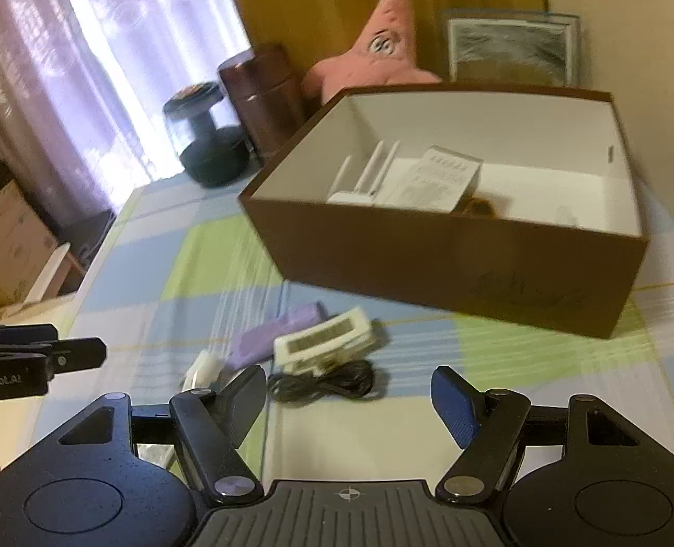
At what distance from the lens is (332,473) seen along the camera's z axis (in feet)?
0.89

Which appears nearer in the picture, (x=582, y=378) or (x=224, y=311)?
(x=582, y=378)

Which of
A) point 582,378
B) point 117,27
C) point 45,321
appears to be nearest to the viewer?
point 582,378

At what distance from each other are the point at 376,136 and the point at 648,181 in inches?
14.75

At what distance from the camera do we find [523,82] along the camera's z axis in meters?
0.48

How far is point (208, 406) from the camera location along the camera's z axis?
0.09m

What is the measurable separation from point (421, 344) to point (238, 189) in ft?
1.35

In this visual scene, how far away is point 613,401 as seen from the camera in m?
0.24

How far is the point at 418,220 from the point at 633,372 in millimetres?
220

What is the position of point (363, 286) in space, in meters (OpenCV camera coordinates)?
(0.025, 0.012, 0.371)

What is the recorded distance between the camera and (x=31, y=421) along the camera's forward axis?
38.1 centimetres

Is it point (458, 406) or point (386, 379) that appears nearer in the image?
point (458, 406)

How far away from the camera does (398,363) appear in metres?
0.32

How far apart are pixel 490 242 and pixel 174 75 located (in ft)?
5.04

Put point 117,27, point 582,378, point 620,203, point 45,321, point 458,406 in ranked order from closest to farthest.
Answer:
point 458,406
point 582,378
point 620,203
point 45,321
point 117,27

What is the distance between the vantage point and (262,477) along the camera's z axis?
0.932 ft

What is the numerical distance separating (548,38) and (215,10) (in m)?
1.26

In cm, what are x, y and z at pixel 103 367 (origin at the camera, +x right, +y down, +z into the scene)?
(-29.2, 11.5, 41.6)

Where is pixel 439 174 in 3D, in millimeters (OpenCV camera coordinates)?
(99, -97, 364)

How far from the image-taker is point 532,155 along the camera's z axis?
0.43 m

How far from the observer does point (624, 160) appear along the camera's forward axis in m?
0.27

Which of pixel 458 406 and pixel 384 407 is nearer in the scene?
pixel 458 406

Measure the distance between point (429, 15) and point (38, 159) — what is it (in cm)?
195.5
